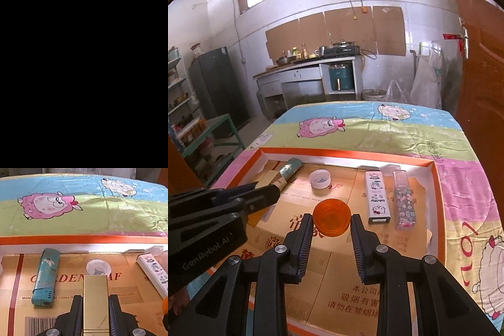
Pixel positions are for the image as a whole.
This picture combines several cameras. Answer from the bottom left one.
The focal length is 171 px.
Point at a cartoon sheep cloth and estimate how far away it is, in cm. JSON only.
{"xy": [81, 206], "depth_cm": 32.6}
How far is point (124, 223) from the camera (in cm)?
30.7
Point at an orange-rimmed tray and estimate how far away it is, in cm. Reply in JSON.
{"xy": [87, 239], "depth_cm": 22.3}
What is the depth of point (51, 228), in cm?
27.1
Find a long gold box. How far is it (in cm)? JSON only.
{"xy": [96, 309], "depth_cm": 10.9}
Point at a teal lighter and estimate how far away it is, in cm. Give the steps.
Position in the image: (46, 281)
Opposite edges: (36, 276), (56, 279)
Apparent size = √((56 − 36)² + (279 − 276)²) = 20 px
True size ≈ 2.2 cm
Distance = focal length × true size / apparent size = 171 × 2.2 / 20 = 18.8 cm
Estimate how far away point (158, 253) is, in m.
0.247
